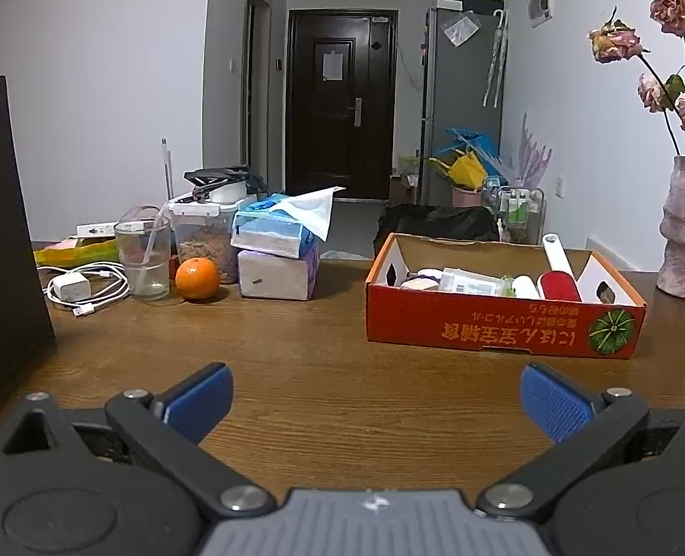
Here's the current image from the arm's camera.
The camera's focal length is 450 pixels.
Where in the image do you see a grey fridge, and how far from the camera (in cm)?
column 459, row 94, 291.3 centimetres
Where in the image can you see the charger?
column 72, row 287
Depth reading at the spot at column 118, row 129? (Unit: cm) Number only.
267.9
What's the spatial distance between the spot at column 416, row 232 and the spot at column 654, row 390? (Unit: cm) Number only.
137.4
